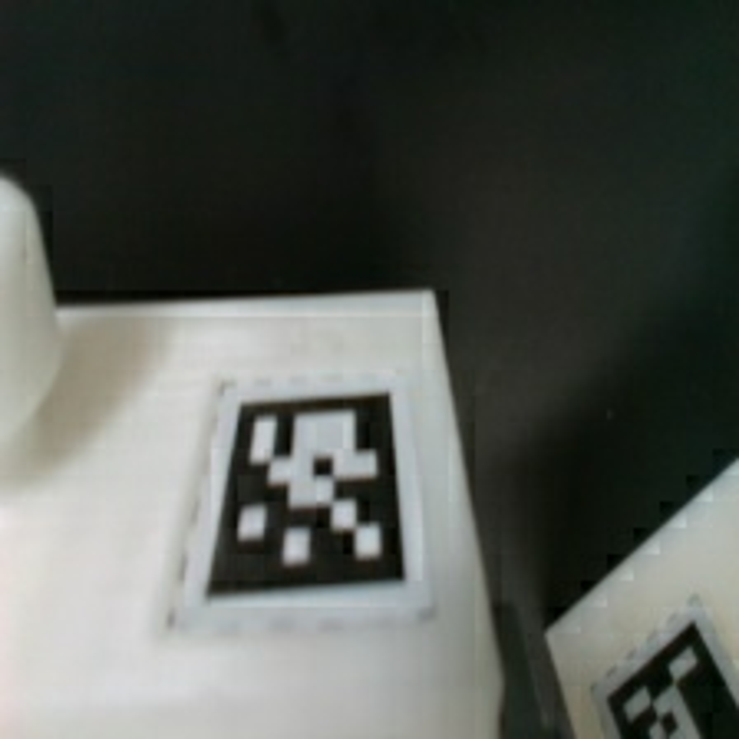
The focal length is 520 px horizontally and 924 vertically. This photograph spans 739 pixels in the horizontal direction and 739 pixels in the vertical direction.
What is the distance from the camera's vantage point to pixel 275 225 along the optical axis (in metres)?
0.09

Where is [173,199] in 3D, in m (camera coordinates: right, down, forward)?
(-0.035, -0.016, 0.091)

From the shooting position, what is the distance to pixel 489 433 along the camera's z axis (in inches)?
4.36

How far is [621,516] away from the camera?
12.0 cm

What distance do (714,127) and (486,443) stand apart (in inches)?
2.15

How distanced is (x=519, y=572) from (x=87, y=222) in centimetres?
9.8

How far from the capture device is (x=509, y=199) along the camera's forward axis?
0.321 ft

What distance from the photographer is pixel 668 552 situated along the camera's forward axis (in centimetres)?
11.8

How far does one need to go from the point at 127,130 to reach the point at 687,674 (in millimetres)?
120

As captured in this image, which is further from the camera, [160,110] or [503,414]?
[503,414]

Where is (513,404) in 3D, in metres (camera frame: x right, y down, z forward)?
(0.029, 0.005, 0.110)

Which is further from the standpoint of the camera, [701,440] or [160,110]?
[701,440]

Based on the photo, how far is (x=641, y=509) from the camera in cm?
12.0

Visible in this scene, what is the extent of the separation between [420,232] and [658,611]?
0.07 metres

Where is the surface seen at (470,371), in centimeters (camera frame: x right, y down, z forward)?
(1.9, 0.1, 10.6)

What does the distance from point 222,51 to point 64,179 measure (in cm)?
3.0

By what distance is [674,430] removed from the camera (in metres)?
0.12

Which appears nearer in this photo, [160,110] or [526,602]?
[160,110]

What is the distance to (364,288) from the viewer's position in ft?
0.33

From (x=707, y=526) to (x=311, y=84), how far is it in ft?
0.33

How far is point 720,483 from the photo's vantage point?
0.12 meters
